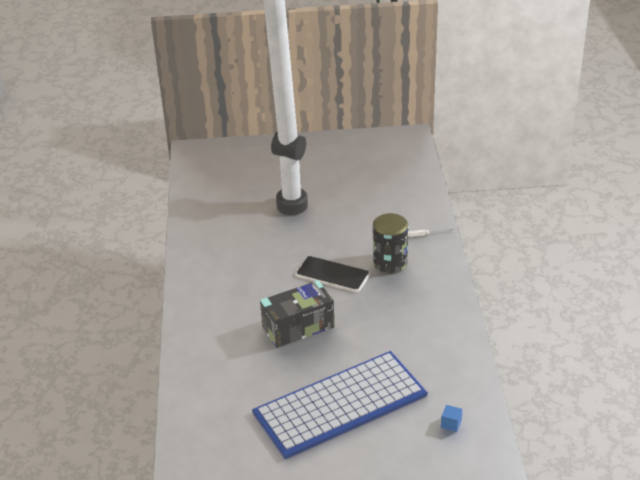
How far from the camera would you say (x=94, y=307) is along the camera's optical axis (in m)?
3.336

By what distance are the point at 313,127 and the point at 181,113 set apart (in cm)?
32.9

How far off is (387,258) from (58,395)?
45.62 inches

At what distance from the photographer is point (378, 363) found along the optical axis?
216.2cm

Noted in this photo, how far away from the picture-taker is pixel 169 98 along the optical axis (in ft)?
9.016

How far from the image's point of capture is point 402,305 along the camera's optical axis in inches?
91.16

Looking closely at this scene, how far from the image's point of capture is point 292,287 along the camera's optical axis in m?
2.370

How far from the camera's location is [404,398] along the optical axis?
6.866 feet

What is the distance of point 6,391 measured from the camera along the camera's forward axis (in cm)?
307.7

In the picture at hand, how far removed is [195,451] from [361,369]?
352mm

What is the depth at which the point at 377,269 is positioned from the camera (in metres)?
2.401

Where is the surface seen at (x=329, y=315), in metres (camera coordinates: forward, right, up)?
(2.242, 0.019, -0.149)

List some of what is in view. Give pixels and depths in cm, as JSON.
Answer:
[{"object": "keyboard", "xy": [338, 404], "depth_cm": 208.6}, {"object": "phone", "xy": [333, 274], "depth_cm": 238.6}]

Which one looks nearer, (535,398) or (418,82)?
(418,82)

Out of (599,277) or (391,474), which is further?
(599,277)

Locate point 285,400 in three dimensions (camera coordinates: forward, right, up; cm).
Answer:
(209.4, -6.4, -29.7)

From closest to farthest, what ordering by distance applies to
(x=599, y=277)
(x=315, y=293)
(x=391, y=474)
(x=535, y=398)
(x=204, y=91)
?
(x=391, y=474) < (x=315, y=293) < (x=204, y=91) < (x=535, y=398) < (x=599, y=277)

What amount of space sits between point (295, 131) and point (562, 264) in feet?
4.236
